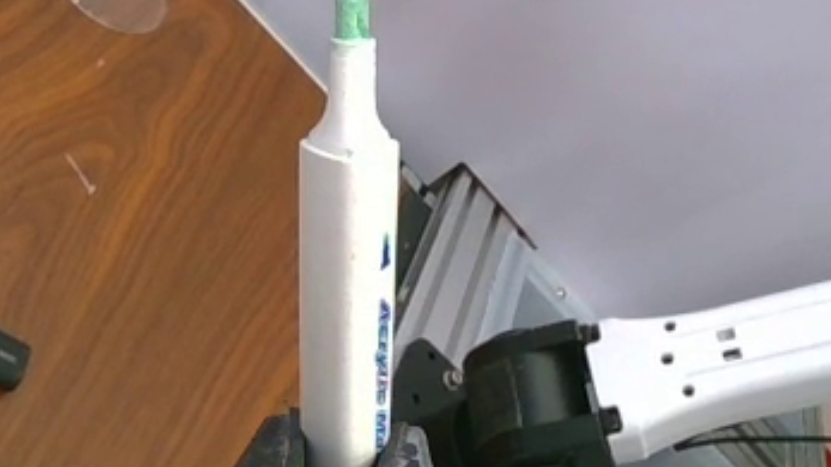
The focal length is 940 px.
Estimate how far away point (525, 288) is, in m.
0.763
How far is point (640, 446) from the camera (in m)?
0.454
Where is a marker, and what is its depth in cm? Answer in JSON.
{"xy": [350, 161], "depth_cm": 11.1}
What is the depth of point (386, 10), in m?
0.704
